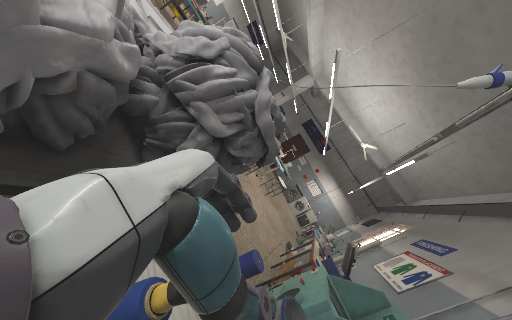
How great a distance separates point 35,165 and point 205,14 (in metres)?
10.29

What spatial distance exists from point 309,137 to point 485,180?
6.61m

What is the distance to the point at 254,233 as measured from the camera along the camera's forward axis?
3109 millimetres

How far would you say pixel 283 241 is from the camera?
4583 millimetres

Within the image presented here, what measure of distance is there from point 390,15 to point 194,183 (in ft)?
18.27

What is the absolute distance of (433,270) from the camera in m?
2.24

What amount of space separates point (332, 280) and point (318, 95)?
32.749 feet

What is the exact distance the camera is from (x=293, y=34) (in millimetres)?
9585

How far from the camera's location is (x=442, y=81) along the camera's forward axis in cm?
357.6

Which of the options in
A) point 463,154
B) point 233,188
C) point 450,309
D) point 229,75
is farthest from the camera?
point 463,154

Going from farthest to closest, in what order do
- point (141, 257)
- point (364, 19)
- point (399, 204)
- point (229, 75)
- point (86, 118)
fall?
point (399, 204), point (364, 19), point (229, 75), point (86, 118), point (141, 257)

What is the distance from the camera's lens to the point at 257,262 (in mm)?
410

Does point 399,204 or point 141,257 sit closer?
point 141,257

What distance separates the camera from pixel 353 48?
18.345 feet

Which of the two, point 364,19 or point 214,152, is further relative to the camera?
point 364,19

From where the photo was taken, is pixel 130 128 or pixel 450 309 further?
pixel 450 309

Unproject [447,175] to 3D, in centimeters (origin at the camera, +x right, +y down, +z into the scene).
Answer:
(478.6, 38.7, 471.0)

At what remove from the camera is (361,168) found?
29.049 ft

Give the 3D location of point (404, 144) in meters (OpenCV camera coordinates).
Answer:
(4.489, -0.469, 5.697)

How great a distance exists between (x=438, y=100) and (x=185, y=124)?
17.277 ft

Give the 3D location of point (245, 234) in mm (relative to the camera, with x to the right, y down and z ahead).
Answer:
(-154, 1092, 2764)

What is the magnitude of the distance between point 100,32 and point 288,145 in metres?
10.14

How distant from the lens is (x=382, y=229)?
214.80 inches
